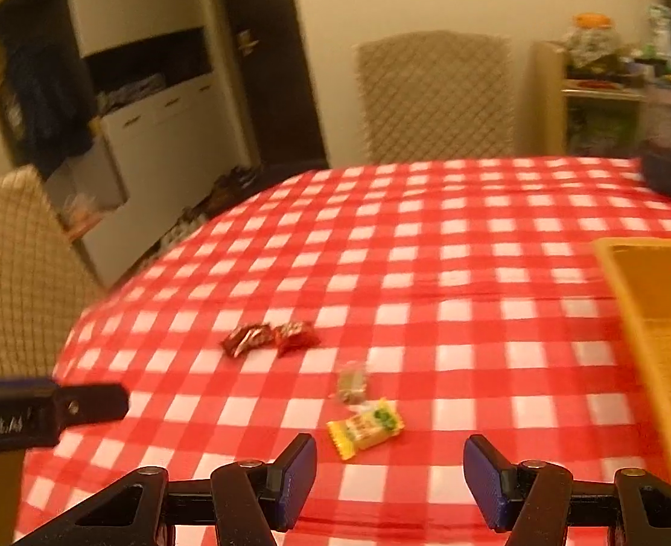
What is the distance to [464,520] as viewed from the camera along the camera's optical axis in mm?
219

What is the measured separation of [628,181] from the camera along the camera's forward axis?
0.546 meters

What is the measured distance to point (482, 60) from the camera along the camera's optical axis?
43.50 inches

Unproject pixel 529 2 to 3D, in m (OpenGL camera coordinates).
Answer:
(0.557, 0.865, -1.124)

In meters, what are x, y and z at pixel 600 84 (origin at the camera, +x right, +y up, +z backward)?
(0.652, 0.513, -0.945)

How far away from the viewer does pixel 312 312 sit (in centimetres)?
42.2

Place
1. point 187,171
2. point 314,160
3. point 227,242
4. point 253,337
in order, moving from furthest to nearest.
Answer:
point 314,160 > point 187,171 > point 227,242 > point 253,337

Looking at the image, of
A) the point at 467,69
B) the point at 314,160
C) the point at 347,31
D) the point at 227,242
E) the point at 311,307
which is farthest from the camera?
the point at 314,160

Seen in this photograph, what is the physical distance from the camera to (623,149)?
4.041 feet

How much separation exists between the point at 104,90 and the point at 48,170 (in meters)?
0.573

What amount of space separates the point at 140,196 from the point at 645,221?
7.974ft

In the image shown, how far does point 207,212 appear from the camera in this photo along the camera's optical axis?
2.790m

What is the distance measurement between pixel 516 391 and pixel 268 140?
10.900 feet

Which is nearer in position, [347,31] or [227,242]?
[227,242]

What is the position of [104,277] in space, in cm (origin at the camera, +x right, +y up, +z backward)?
(-118.4, 1.1, -210.3)

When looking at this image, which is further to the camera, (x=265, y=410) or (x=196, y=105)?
(x=196, y=105)

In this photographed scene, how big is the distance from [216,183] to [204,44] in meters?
1.044

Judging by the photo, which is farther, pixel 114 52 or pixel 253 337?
pixel 114 52

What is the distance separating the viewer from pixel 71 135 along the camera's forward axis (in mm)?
1954

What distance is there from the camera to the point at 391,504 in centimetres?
24.0

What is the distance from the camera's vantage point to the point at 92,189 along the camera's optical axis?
7.163 ft

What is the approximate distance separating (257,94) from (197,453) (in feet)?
10.695

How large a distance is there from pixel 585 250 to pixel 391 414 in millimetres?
286
